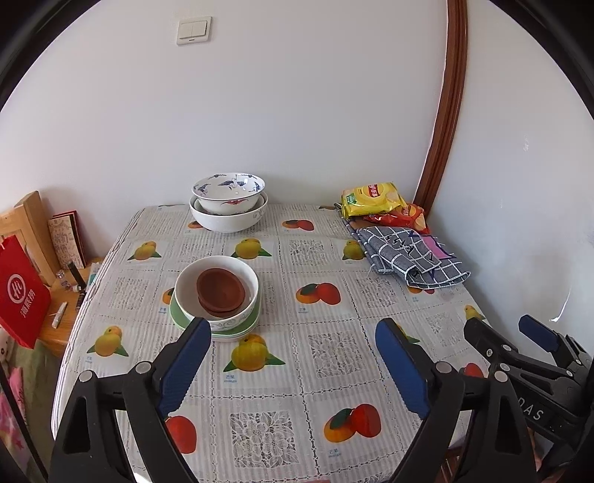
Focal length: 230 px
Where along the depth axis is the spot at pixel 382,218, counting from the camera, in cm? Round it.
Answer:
approx. 62 cm
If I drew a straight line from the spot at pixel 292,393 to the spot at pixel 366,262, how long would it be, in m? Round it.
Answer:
approx. 0.34 m
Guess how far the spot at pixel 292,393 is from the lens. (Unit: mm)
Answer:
approx. 271 mm
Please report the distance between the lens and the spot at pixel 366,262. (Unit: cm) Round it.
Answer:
approx. 51 cm
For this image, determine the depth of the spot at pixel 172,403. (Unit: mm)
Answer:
approx. 66 mm
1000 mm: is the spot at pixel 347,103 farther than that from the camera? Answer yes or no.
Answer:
no
